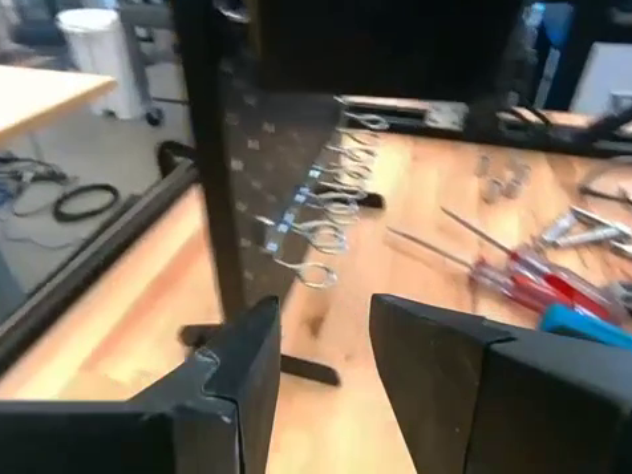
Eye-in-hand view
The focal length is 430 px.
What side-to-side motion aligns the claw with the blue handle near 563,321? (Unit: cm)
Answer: Right 20.8 cm.
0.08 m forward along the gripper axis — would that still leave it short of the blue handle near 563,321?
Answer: Yes.
